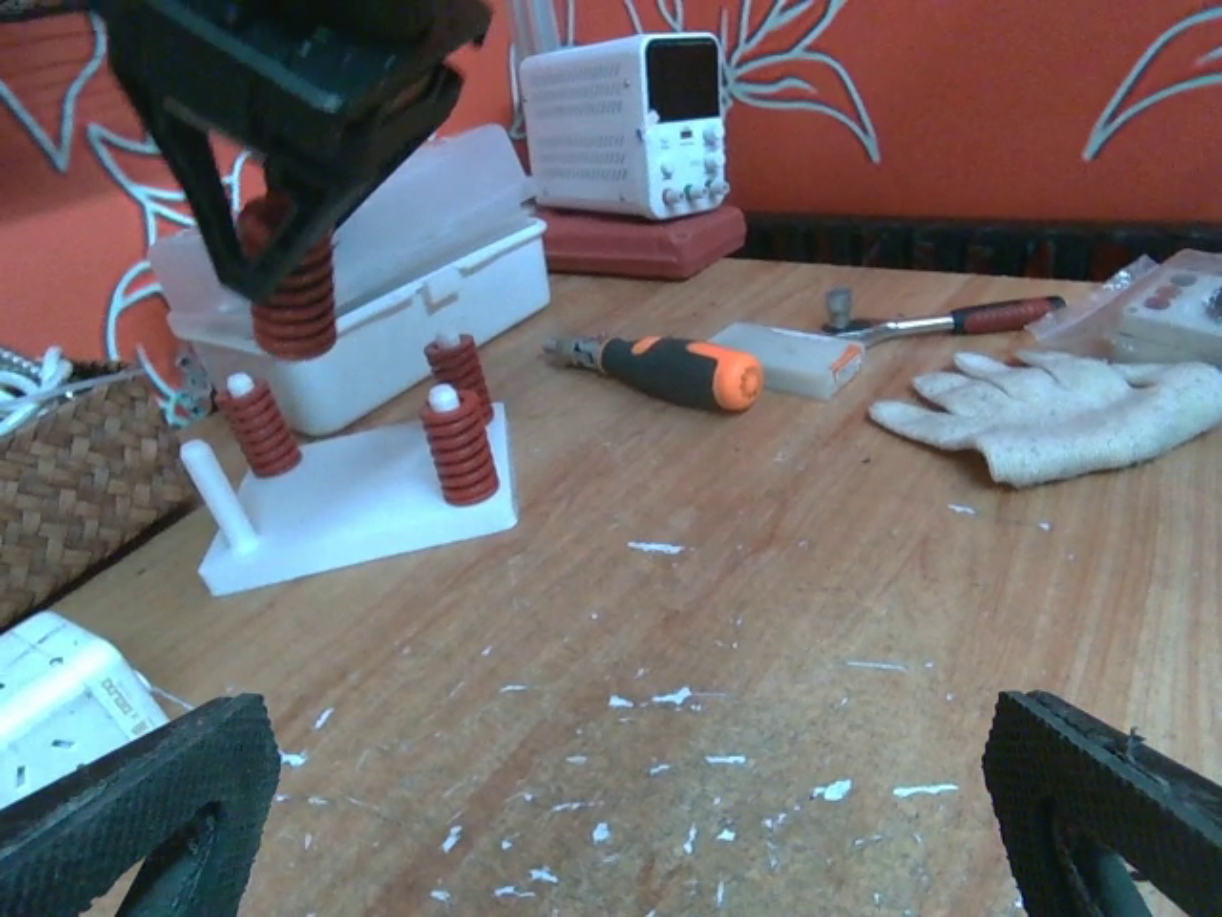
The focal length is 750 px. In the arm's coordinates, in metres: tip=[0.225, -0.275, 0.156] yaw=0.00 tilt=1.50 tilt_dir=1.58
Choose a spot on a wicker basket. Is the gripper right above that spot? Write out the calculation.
Wicker basket: at (90, 472)
Going straight down, the gripper lands: below the image
Gap right in the image ~ -0.299 m
Gap up in the image ~ 0.266 m
Image right, in the arm's axes = (cos(yaw), sin(yaw)) = (cos(0.00), sin(0.00)) = (1.000, 0.000)
Image up, in the arm's axes = (-sin(yaw), cos(yaw)) = (0.000, 1.000)
Move = gap right * image right + gap up * image up = -0.299 * (1.000, 0.000) + 0.266 * (0.000, 1.000) = (-0.299, 0.266) m
New position = tip + move = (0.225, -0.275) + (-0.299, 0.266) = (-0.074, -0.009) m
Length of the move = sqrt((-0.299)**2 + 0.266**2) = 0.400 m
Lined up (within 0.02 m)? 0.400 >= 0.02, so no
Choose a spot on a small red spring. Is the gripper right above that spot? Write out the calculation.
Small red spring: at (451, 419)
Going straight down, the gripper lands: below the image
Gap right in the image ~ -0.097 m
Gap up in the image ~ 0.253 m
Image right, in the arm's axes = (cos(yaw), sin(yaw)) = (cos(0.00), sin(0.00)) = (1.000, 0.000)
Image up, in the arm's axes = (-sin(yaw), cos(yaw)) = (0.000, 1.000)
Move = gap right * image right + gap up * image up = -0.097 * (1.000, 0.000) + 0.253 * (0.000, 1.000) = (-0.097, 0.253) m
New position = tip + move = (0.225, -0.275) + (-0.097, 0.253) = (0.128, -0.022) m
Length of the move = sqrt((-0.097)**2 + 0.253**2) = 0.271 m
Lined up (within 0.02 m)? 0.271 >= 0.02, so no
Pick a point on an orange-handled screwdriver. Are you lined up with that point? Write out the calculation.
Orange-handled screwdriver: at (690, 373)
Going straight down, the gripper lands: below the image
Gap right in the image ~ 0.019 m
Gap up in the image ~ 0.341 m
Image right, in the arm's axes = (cos(yaw), sin(yaw)) = (cos(0.00), sin(0.00)) = (1.000, 0.000)
Image up, in the arm's axes = (-sin(yaw), cos(yaw)) = (0.000, 1.000)
Move = gap right * image right + gap up * image up = 0.019 * (1.000, 0.000) + 0.341 * (0.000, 1.000) = (0.019, 0.341) m
New position = tip + move = (0.225, -0.275) + (0.019, 0.341) = (0.244, 0.066) m
Length of the move = sqrt(0.019**2 + 0.341**2) = 0.342 m
Lined up (within 0.02 m)? 0.342 >= 0.02, so no
